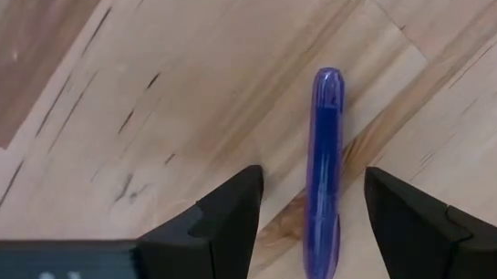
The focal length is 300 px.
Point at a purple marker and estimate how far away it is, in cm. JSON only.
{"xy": [325, 179], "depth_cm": 9.0}
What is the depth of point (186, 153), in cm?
9.0
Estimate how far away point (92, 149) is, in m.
0.087
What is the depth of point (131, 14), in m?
0.073
